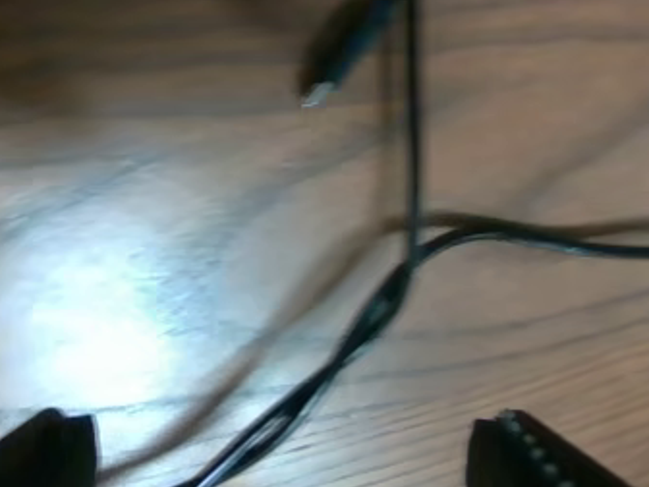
From where the picture was taken, the point at (630, 12) is about 184mm away.
The camera's distance to the point at (85, 93) comes out to 146mm.
Of the point at (184, 321) and the point at (553, 319), the more distant from the viewpoint is the point at (553, 319).
Judging by eye, the point at (197, 368) is 181mm from the camera.
